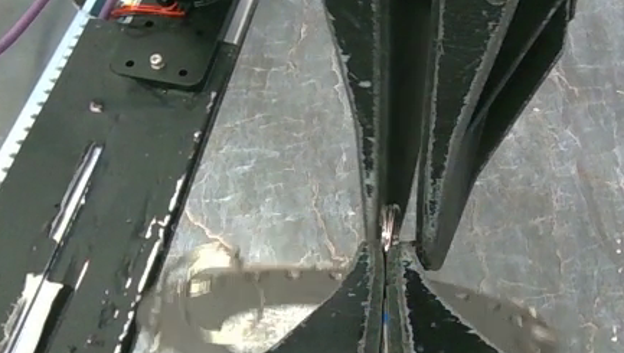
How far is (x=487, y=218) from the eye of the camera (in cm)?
41.0

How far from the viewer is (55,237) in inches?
16.39

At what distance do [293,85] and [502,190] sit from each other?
172mm

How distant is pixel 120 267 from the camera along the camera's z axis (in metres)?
0.41

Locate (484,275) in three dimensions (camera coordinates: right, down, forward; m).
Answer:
(0.112, 0.064, 0.390)

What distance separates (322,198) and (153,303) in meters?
0.12

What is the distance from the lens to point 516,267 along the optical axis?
392mm

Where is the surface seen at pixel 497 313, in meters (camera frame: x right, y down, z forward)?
(0.117, 0.086, 0.377)

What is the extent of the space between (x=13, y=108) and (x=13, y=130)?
0.02 m

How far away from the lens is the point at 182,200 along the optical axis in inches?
17.00

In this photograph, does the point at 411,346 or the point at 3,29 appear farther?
the point at 3,29

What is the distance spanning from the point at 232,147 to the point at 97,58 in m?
0.13

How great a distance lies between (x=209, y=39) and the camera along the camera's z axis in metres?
0.48

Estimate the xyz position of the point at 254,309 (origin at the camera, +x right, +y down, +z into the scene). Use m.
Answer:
(-0.034, 0.081, 0.389)

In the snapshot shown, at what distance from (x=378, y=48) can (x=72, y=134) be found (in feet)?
1.19

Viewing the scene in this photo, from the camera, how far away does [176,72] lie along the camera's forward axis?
0.47 meters

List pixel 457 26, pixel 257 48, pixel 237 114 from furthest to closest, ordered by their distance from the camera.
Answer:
pixel 257 48
pixel 237 114
pixel 457 26

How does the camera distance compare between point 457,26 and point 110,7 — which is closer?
point 457,26

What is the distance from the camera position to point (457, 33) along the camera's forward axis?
127 mm

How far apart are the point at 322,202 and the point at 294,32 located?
0.15m

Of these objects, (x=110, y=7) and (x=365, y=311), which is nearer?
(x=365, y=311)

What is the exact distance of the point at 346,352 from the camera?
0.08 meters

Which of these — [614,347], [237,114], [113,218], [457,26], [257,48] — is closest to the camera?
[457,26]
